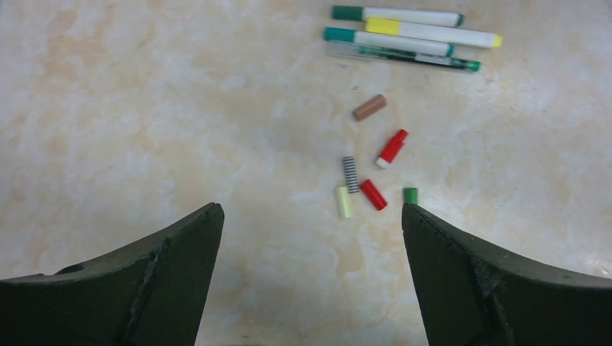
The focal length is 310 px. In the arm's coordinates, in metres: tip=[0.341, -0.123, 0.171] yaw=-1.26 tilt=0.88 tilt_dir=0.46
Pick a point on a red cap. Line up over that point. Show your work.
Red cap: at (370, 191)
Going straight down, the gripper lands at: (339, 193)
Gap right in the image ≈ 0.029 m
Gap up in the image ≈ 0.002 m
Image right, in the arm's axes = (cos(yaw), sin(yaw)) = (cos(-1.26), sin(-1.26)) = (0.306, -0.952)
Image up, in the arm's axes = (-sin(yaw), cos(yaw)) = (0.952, 0.306)
Move = gap right × image right + gap up × image up = 0.029 × (0.306, -0.952) + 0.002 × (0.952, 0.306) = (0.011, -0.027) m
Goal = tip + move = (0.341, -0.123) + (0.011, -0.027) = (0.352, -0.150) m
Distance to move = √(0.011² + (-0.027)²) = 0.029 m
Lined up already (within 0.02 m)? 0.029 ≥ 0.02, so no
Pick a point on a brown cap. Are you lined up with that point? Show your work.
Brown cap: at (374, 104)
Going straight down, the gripper lands at: (339, 193)
Gap right in the image ≈ 0.033 m
Gap up in the image ≈ 0.084 m
Image right, in the arm's axes = (cos(yaw), sin(yaw)) = (cos(-1.26), sin(-1.26)) = (0.306, -0.952)
Image up, in the arm's axes = (-sin(yaw), cos(yaw)) = (0.952, 0.306)
Move = gap right × image right + gap up × image up = 0.033 × (0.306, -0.952) + 0.084 × (0.952, 0.306) = (0.090, -0.006) m
Goal = tip + move = (0.341, -0.123) + (0.090, -0.006) = (0.431, -0.129) m
Distance to move = √(0.090² + (-0.006)²) = 0.090 m
Lined up (within 0.02 m)? 0.090 ≥ 0.02, so no
